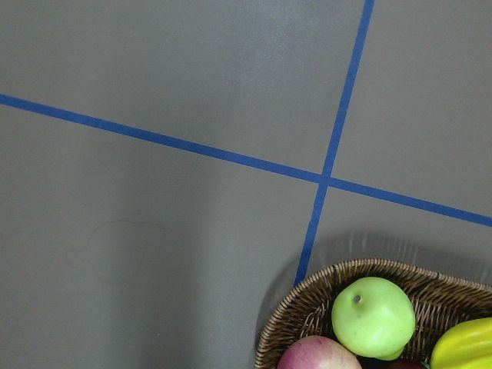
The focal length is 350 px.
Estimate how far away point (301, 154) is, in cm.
38.5
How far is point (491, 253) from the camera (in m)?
0.394
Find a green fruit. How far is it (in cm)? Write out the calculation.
Location: (373, 314)
Edge pixels: (352, 351), (394, 283)
Size in the image = sqrt((394 - 352)^2 + (351 - 283)^2) = 80 px
Physical size: about 7.6 cm
Distance from the camera = focal length * physical size / size in the image = 350 * 7.6 / 80 = 33.2 cm
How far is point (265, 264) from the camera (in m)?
0.385
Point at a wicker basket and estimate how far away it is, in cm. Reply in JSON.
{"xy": [444, 300], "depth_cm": 37.6}
